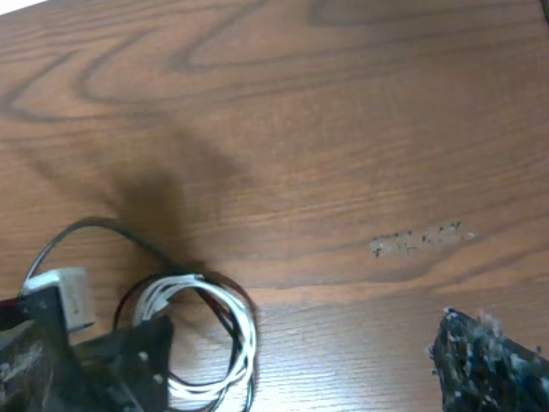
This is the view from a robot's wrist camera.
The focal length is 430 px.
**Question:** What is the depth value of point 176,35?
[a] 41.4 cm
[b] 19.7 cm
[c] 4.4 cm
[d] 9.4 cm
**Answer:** [a]

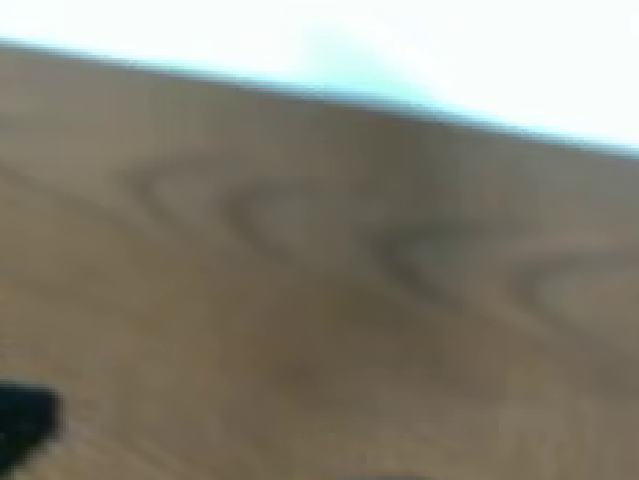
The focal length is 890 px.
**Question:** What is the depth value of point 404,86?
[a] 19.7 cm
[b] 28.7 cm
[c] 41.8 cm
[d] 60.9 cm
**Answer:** [d]

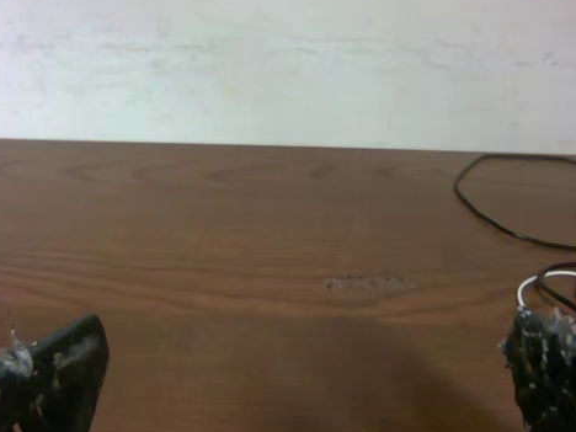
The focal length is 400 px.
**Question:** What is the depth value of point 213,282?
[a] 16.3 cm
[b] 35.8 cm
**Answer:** [b]

